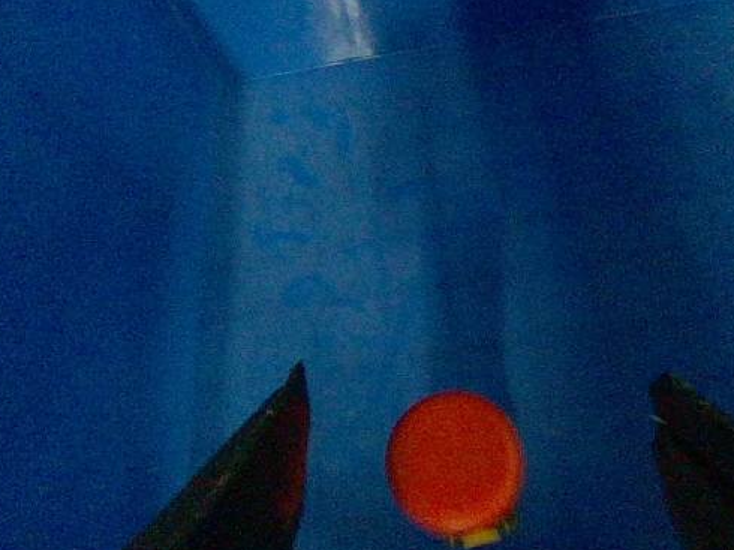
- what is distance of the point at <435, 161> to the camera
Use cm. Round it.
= 31
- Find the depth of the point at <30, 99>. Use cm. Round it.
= 21
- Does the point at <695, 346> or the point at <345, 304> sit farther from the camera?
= point at <345, 304>
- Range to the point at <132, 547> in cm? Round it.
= 7
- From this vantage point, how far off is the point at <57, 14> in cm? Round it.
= 23
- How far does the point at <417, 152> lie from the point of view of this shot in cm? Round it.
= 32
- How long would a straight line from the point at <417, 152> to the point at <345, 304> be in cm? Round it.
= 9
